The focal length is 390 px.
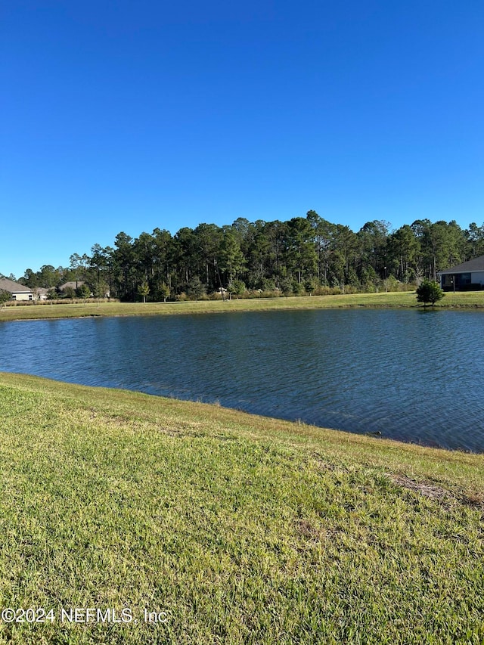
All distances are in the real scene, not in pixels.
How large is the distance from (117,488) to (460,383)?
1378 centimetres

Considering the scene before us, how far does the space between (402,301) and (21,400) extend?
5150cm

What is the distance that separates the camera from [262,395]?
566 inches

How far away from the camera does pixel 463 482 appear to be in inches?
208

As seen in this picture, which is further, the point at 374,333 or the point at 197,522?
the point at 374,333

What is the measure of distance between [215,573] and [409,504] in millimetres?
2434

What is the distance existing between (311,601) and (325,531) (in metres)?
0.96

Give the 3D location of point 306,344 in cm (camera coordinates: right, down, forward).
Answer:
(419, 142, 2519)

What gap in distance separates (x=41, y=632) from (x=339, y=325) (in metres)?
33.5

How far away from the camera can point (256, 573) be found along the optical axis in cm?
334

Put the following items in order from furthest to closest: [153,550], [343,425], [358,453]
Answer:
[343,425] → [358,453] → [153,550]

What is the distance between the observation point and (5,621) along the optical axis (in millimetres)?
2924

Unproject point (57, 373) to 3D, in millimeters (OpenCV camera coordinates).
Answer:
(-9312, 2590, 19594)

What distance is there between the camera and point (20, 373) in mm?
19734

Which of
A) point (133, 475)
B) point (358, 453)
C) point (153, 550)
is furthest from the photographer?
point (358, 453)

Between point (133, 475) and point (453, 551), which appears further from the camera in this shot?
point (133, 475)

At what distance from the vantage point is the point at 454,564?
137 inches

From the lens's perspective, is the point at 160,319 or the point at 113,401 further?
the point at 160,319

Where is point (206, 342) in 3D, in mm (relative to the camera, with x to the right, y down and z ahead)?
(-2578, 1411, 27922)

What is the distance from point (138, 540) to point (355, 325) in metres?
32.4

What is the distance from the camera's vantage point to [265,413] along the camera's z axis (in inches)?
487

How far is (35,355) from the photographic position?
83.5 feet

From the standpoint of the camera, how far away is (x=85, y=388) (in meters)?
14.7
